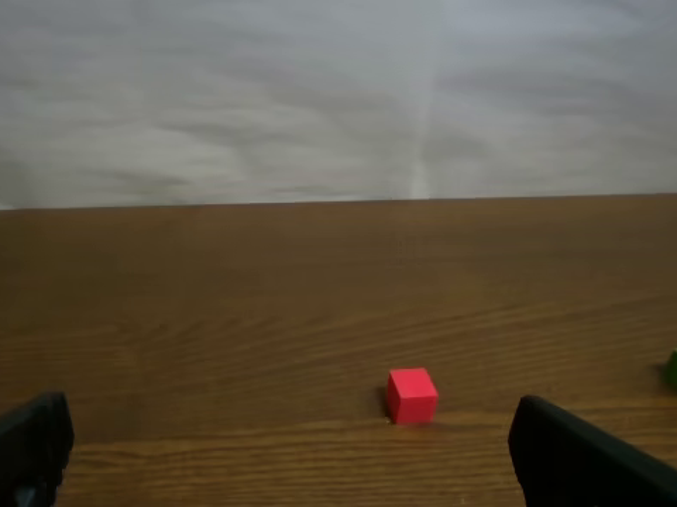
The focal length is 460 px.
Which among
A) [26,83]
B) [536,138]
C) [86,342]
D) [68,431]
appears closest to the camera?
[68,431]

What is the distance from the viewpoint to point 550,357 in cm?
40.2

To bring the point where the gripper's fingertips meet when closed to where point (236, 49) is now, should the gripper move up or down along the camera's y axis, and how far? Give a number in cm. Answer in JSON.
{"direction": "up", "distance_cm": 28.4}

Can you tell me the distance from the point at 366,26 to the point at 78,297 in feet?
1.489

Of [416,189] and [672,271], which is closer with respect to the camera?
[672,271]

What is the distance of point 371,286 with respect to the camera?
474mm

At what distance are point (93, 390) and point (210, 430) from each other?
9.7 centimetres

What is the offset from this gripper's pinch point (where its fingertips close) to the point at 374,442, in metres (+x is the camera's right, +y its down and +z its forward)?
(0.034, 0.089, 0.208)

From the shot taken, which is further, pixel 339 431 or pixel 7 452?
pixel 339 431

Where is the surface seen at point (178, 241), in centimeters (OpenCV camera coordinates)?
(-19.0, -1.4, 52.5)

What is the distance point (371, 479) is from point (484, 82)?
0.535m

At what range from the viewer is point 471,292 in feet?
1.583

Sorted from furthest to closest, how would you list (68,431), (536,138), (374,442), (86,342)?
(536,138) → (86,342) → (374,442) → (68,431)

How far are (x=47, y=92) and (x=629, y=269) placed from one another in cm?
71.1

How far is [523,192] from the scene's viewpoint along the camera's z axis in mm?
730

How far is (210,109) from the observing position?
571mm

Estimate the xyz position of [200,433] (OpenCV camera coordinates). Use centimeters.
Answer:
(-9.1, 12.0, 29.4)

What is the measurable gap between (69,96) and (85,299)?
10.91 inches

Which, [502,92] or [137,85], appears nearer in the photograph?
[137,85]

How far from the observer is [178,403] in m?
0.313

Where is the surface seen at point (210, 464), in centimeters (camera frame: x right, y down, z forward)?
(-8.0, 13.1, 27.6)

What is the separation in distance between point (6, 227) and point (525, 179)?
0.721m

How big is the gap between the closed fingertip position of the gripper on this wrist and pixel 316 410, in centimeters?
23.9

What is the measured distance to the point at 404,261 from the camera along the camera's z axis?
529 mm

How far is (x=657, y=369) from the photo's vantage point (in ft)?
1.312

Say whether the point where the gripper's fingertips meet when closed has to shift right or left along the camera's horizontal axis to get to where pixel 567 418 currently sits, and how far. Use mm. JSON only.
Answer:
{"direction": "right", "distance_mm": 52}

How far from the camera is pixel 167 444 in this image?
28.3 centimetres
